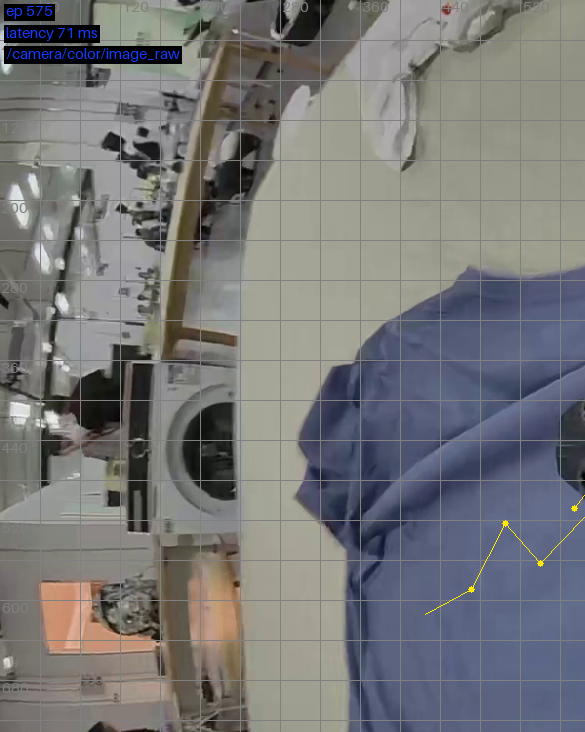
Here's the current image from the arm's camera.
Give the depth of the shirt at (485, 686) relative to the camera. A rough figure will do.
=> 241 millimetres
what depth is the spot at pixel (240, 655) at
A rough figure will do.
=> 1458 millimetres
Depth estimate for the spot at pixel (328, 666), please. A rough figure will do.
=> 472 millimetres
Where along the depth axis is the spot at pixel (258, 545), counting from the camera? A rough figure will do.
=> 780 millimetres
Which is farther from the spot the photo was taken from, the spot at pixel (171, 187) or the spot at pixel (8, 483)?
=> the spot at pixel (8, 483)
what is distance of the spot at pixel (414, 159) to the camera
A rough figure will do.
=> 420 millimetres
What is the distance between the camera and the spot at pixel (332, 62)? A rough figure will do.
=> 2636 millimetres
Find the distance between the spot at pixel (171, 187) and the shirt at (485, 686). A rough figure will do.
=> 6836 millimetres
